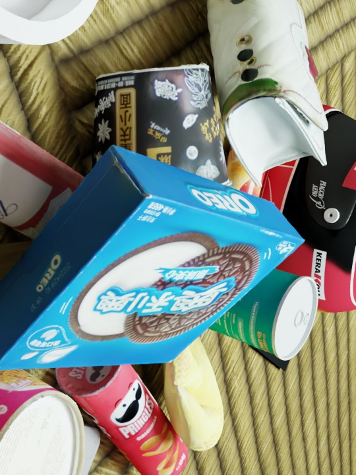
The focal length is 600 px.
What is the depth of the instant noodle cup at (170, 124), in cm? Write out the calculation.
Endpoints: (93, 129), (220, 129)
Real span ≈ 11.9 cm
Span in the image = 220 − 93 = 127 px
Depth = focal length × real span ÷ span in the image = 600 × 11.9 ÷ 127 = 56.2 cm
